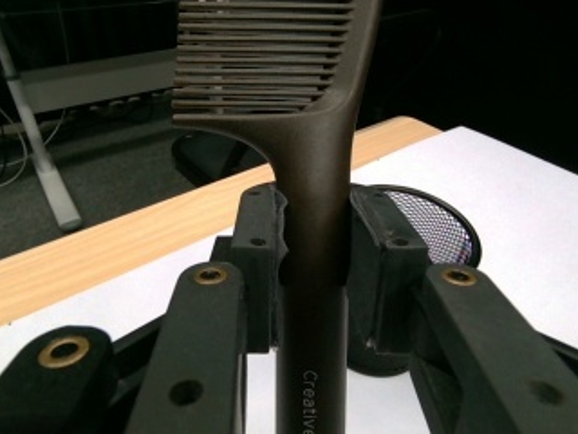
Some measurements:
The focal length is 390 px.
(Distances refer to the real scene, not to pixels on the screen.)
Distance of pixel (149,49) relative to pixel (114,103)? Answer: 1.1 ft.
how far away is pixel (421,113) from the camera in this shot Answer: 4.8 ft.
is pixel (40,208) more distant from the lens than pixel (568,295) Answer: Yes.
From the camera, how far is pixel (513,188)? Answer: 1.5 ft.
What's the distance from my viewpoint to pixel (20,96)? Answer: 4.1 ft.
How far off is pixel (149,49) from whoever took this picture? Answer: 5.9 ft.
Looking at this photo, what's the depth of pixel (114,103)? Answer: 6.3 ft.
